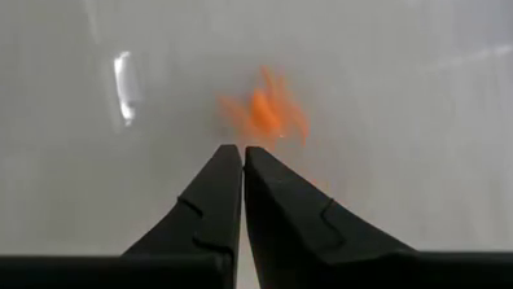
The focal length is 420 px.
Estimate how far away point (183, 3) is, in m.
0.16
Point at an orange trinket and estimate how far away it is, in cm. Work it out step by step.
Pixel: (267, 110)
Edges: (238, 137), (294, 97)
Size in pixels = √((294 − 238)² + (137 − 97)²) = 69 px
Actual size ≈ 2.6 cm
Depth = focal length × actual size / size in pixels = 420 × 2.6 / 69 = 15.8 cm
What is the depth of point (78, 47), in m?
0.15
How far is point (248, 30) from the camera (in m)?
0.16
